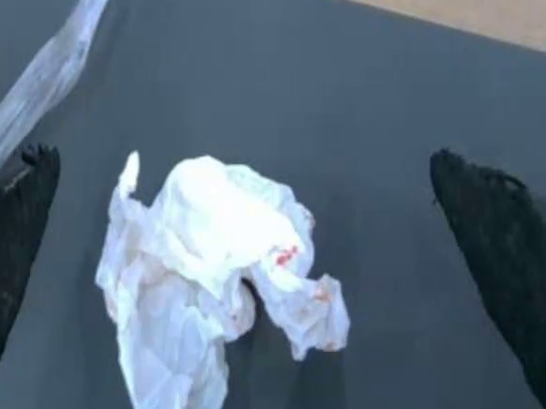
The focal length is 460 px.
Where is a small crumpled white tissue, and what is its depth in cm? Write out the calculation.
Location: (210, 276)
Endpoints: (112, 321), (313, 260)
Apparent size = √((313 - 112)² + (321 - 260)²) = 210 px
Physical size ≈ 4.9 cm
Distance = focal length × physical size / apparent size = 460 × 4.9 / 210 = 10.7 cm
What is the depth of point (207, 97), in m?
0.172
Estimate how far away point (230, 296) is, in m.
0.120
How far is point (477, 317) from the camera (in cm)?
15.5
